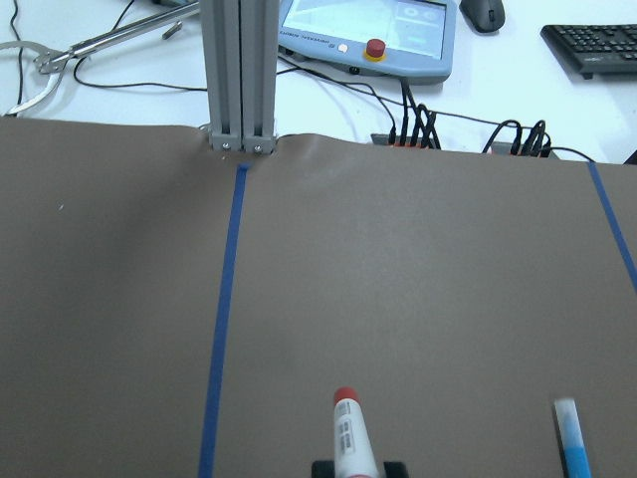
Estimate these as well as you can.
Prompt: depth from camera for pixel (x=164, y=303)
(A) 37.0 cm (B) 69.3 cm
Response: (A) 37.0 cm

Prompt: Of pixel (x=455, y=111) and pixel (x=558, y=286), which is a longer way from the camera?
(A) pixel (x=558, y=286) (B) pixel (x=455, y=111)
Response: (B) pixel (x=455, y=111)

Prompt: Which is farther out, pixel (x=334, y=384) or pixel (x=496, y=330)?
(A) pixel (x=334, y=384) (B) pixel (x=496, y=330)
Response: (B) pixel (x=496, y=330)

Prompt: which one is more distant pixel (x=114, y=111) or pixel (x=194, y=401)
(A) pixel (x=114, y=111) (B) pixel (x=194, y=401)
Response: (A) pixel (x=114, y=111)

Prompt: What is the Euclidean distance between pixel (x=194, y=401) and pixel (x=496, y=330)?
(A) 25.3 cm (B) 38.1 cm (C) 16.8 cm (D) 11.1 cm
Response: (A) 25.3 cm

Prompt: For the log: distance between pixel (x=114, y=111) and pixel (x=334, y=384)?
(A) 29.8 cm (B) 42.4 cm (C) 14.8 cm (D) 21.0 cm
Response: (B) 42.4 cm

